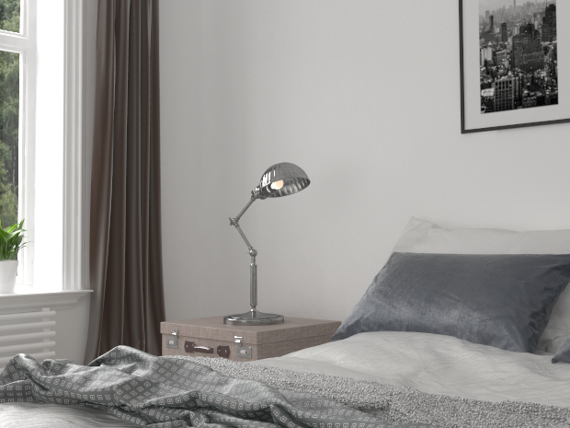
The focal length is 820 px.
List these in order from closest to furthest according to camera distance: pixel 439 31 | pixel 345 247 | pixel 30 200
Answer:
pixel 439 31 < pixel 345 247 < pixel 30 200

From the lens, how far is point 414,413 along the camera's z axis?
160 centimetres

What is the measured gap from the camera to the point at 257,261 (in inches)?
172

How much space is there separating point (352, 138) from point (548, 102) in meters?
1.04

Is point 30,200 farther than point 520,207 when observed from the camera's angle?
Yes

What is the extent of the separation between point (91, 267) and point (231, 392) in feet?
7.91

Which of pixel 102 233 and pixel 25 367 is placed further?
pixel 102 233

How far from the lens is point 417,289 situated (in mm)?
2841

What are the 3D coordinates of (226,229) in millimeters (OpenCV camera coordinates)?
(-320, 86, 4547)

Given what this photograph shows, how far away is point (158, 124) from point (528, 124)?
6.70 ft

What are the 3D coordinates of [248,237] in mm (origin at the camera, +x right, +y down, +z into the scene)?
(-193, 128, 4416)

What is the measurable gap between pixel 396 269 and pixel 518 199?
64cm

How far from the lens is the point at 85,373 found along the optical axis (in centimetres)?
204

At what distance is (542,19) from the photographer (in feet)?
10.4

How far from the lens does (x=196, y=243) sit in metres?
4.71

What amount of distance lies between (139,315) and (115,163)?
2.58 ft

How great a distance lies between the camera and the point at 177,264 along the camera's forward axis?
4.61 meters

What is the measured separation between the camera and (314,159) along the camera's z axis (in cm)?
407

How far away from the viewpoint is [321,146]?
4.04 metres

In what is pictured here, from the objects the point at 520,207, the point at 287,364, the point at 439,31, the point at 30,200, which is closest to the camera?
the point at 287,364

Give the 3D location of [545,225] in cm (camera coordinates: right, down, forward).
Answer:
(103, 4, 316)

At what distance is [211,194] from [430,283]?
2066 mm

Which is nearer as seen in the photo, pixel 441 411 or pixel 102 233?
pixel 441 411
